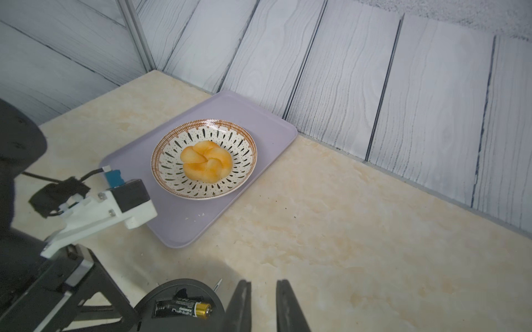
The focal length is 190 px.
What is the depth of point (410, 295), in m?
0.287
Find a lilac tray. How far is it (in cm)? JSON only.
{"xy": [174, 226], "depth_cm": 31.5}
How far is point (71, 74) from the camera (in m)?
0.465
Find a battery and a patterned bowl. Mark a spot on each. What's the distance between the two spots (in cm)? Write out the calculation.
Battery: at (170, 307), depth ~ 21.2 cm
Patterned bowl: at (220, 132), depth ~ 42.1 cm
Difference across the image ~ 23.2 cm
Depth difference = 42.1 - 21.2 = 20.9 cm
Total distance = sqrt(difference across the image**2 + depth difference**2) = sqrt(23.2**2 + 20.9**2) = 31.2 cm
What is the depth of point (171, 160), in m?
0.365
